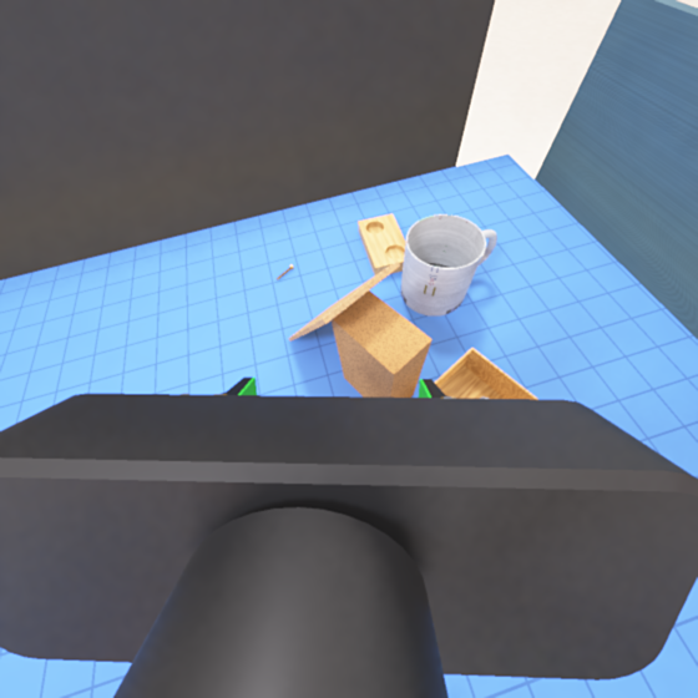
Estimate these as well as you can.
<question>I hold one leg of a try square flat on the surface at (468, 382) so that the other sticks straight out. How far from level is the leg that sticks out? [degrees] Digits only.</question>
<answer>90</answer>
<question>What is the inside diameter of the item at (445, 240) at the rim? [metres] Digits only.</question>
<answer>0.087</answer>
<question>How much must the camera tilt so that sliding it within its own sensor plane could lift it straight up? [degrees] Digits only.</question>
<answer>61</answer>
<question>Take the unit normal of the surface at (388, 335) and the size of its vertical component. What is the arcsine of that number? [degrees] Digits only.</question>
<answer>90</answer>
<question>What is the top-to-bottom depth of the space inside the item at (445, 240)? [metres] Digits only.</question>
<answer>0.085</answer>
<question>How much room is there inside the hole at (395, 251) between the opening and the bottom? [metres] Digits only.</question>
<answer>0.008</answer>
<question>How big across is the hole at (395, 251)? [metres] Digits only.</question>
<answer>0.029</answer>
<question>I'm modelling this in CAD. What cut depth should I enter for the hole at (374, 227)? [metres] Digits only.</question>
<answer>0.011</answer>
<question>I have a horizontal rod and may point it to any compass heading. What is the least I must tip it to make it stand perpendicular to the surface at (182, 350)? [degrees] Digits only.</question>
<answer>90</answer>
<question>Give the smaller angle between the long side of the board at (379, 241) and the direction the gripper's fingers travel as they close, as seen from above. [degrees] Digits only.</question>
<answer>76</answer>
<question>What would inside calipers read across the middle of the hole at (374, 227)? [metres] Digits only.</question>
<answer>0.029</answer>
